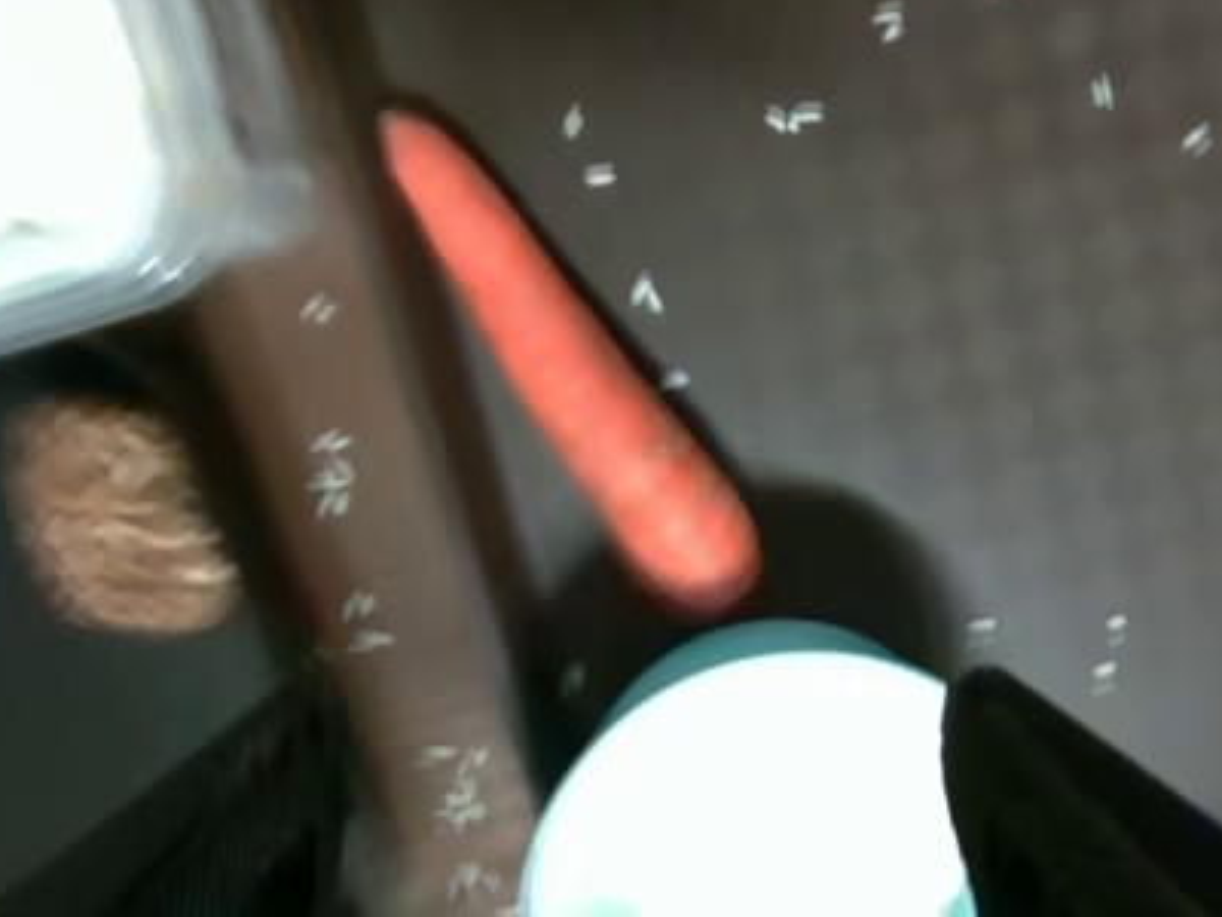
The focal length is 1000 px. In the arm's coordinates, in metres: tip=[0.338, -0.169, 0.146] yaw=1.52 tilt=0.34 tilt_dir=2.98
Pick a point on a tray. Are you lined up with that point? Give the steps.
Tray: pixel (1046, 322)
Spot straight below the gripper: (622, 449)
Error right in the picture ≈ 0.107 m
Error up in the picture ≈ 0.027 m
Picture right, in the arm's axes = (cos(yaw), sin(yaw)) = (cos(1.52), sin(1.52)) = (0.051, 0.999)
Picture up, in the arm's axes = (-sin(yaw), cos(yaw)) = (-0.999, 0.051)
Move = error right × picture right + error up × picture up = 0.107 × (0.051, 0.999) + 0.027 × (-0.999, 0.051) = (-0.022, 0.108) m
New position = tip + move = (0.338, -0.169) + (-0.022, 0.108) = (0.316, -0.061) m
Distance to move = √((-0.022)² + 0.108²) = 0.110 m
Lined up (within 0.02 m)? 0.110 ≥ 0.02, so no
